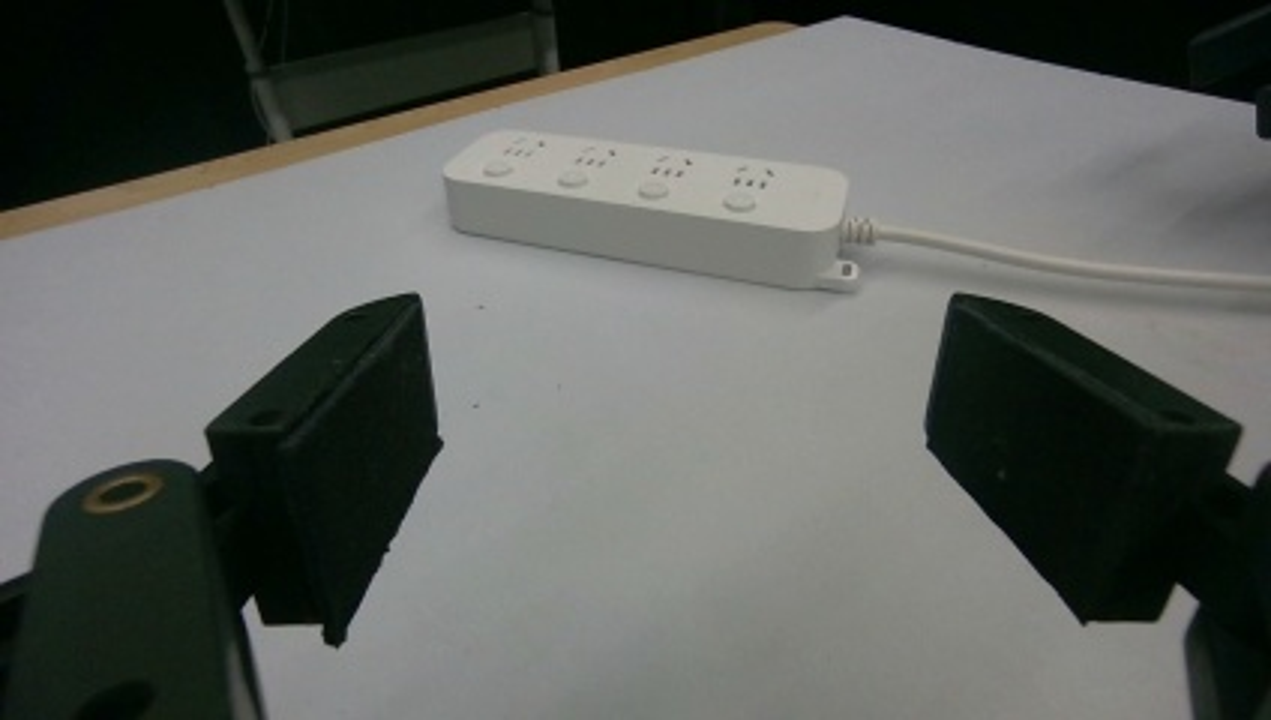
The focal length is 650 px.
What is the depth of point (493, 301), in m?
0.30
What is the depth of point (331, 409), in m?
0.07
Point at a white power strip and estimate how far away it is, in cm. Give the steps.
Position in the image: (690, 211)
Endpoints: (443, 179), (841, 232)
Span in pixels = √((841 − 443)² + (232 − 179)²) = 402 px
Physical span ≈ 19.6 cm
Depth = focal length × physical span ÷ span in pixels = 650 × 19.6 ÷ 402 = 31.7 cm
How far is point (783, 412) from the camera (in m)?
0.24
